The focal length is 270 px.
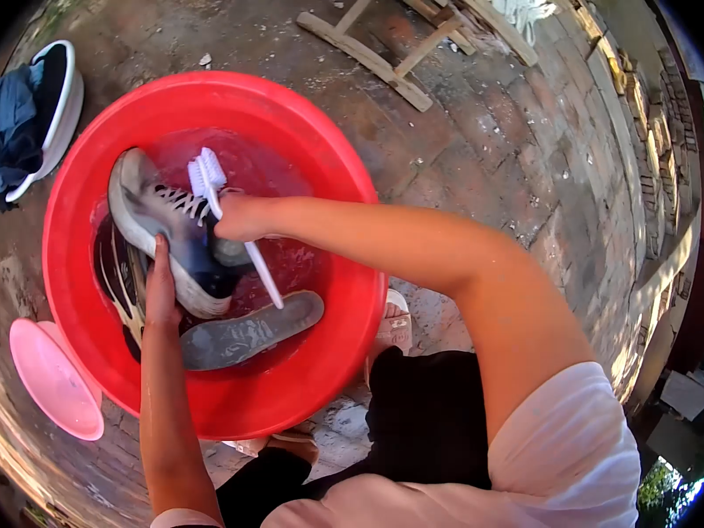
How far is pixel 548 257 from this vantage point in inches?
26.95

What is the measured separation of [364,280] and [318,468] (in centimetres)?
70.9

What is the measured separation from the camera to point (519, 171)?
583 millimetres

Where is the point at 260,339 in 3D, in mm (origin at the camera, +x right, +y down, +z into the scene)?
(-151, 125, 418)

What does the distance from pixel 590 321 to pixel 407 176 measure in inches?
51.92

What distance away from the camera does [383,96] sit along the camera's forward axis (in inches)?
17.71

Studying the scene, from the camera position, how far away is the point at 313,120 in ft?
0.874

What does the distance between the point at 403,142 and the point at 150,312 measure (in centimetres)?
52.1

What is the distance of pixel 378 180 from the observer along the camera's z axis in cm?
49.1

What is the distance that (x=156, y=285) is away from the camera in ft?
0.965

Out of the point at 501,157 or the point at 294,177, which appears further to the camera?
the point at 501,157

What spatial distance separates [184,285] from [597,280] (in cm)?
152.4

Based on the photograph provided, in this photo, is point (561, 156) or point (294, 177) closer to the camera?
point (294, 177)

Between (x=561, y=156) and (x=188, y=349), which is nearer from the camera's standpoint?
(x=188, y=349)

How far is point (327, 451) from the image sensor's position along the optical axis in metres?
0.641

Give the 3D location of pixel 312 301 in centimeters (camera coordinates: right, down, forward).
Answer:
(-6.2, 5.9, 41.9)

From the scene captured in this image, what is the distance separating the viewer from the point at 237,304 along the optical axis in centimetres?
39.1

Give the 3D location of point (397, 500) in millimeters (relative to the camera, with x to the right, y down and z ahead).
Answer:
(35, 172, 139)

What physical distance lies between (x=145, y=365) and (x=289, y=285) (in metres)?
0.249

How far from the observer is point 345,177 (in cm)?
29.9

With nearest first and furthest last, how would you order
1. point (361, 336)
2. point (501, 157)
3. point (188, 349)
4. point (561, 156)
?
1. point (361, 336)
2. point (188, 349)
3. point (501, 157)
4. point (561, 156)

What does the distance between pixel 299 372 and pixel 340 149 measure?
338 millimetres

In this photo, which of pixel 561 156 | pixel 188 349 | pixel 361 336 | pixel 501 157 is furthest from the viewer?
pixel 561 156
